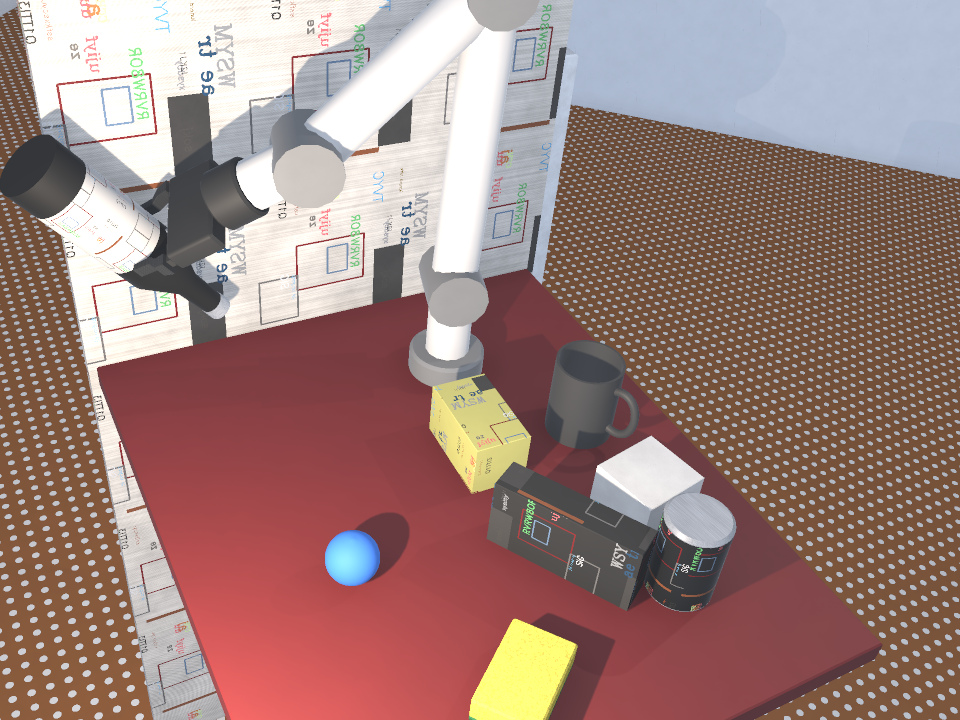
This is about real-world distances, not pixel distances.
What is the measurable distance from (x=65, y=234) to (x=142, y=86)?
0.18 meters

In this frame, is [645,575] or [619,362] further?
[619,362]

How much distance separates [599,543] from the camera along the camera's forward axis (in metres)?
1.04

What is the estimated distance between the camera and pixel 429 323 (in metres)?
1.29

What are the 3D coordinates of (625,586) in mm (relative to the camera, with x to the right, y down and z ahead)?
(149, 232, 1053)

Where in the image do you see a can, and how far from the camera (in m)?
[689, 551], 1.018 m

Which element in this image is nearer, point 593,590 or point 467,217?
point 593,590

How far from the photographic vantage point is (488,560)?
110.8 cm

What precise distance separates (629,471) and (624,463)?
0.01m

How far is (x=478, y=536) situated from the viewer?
1133 mm

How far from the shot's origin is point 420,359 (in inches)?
51.51

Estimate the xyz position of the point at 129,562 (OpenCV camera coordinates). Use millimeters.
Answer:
(-520, 301, 1524)

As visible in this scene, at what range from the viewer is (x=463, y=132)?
1.12 metres

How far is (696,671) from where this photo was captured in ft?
3.36

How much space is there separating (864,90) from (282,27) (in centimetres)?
313.4

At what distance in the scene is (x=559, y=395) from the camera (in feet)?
4.03

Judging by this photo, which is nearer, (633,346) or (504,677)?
(504,677)

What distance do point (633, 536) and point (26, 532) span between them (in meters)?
1.59
